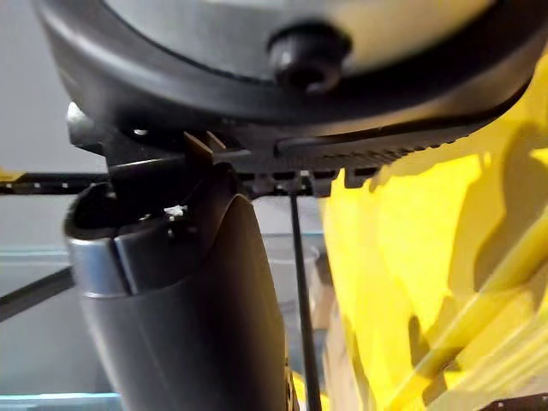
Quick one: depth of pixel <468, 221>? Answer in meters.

0.104 meters

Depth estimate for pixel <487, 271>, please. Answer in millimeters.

95 millimeters

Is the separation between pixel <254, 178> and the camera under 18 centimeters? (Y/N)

Y

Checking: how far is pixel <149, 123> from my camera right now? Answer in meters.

0.062 meters

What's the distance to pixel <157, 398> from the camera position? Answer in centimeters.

5.7 centimeters

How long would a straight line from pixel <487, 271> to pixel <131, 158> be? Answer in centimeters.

12.3 centimeters

